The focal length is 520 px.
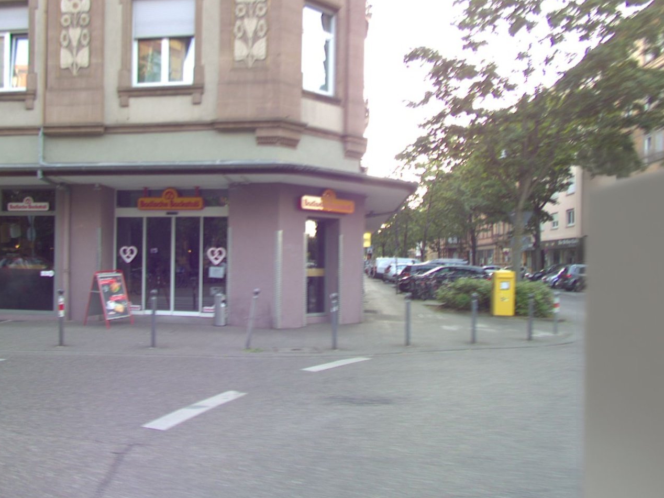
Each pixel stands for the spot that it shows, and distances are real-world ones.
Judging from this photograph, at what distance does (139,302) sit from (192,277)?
395 cm

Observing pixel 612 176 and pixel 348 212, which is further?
pixel 612 176

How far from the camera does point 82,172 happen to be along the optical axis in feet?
32.1

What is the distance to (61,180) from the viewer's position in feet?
34.0

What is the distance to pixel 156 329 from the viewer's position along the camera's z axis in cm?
993

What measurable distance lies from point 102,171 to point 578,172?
47904 mm

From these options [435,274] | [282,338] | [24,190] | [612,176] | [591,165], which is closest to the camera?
[282,338]

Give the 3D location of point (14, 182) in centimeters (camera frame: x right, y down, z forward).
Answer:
(-686, -141, 1055)

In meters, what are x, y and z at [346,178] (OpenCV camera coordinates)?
(0.27, -1.37, 10.68)

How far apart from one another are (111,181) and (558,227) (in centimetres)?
5083

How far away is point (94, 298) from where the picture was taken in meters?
10.1

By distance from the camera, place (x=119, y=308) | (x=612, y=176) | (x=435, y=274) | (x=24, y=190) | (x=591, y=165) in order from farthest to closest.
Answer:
1. (x=591, y=165)
2. (x=612, y=176)
3. (x=435, y=274)
4. (x=24, y=190)
5. (x=119, y=308)

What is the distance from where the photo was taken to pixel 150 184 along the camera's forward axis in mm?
10987

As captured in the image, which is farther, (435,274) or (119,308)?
(435,274)

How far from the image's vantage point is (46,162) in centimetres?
1096

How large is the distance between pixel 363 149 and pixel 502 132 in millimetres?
4633

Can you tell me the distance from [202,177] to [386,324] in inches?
210

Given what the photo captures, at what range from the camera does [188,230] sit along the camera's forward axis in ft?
71.0

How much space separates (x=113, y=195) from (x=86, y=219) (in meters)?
0.95

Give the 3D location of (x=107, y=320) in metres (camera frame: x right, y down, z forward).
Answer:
(-4.91, 1.52, 10.87)

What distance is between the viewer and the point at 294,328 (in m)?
10.8

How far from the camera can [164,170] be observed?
9.73 meters
